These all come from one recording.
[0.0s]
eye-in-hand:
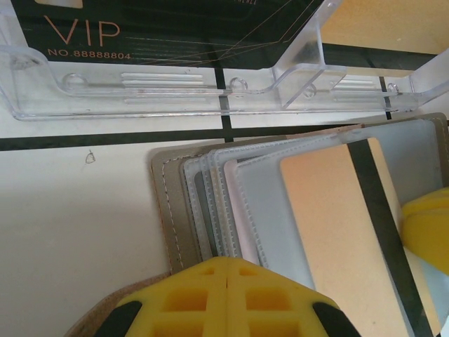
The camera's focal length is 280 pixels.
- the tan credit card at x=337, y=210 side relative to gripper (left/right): right
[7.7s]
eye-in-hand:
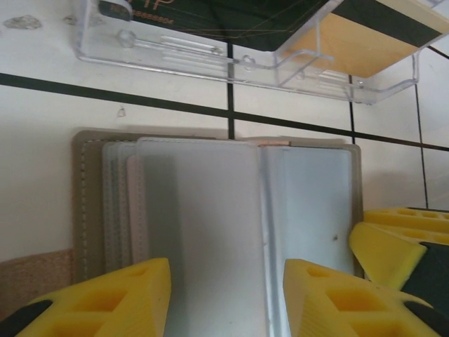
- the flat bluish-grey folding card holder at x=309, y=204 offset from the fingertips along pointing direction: 5.6 centimetres
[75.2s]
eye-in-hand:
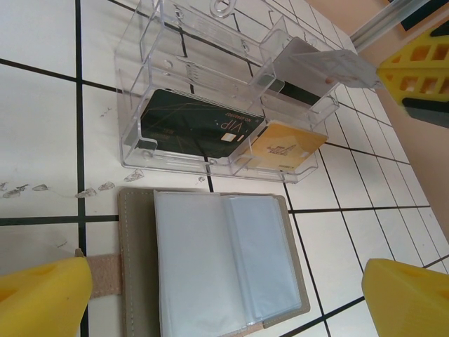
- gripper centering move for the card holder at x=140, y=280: 5.0 centimetres to the left, then 5.8 centimetres down
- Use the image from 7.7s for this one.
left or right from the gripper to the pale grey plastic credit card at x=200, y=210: left
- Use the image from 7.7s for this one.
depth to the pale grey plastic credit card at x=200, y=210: 11.1 centimetres
